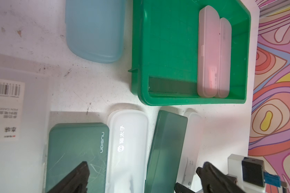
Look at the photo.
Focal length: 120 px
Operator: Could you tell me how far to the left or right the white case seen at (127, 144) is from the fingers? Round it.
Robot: 3 cm left
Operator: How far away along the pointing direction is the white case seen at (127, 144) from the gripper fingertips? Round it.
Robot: 8 cm
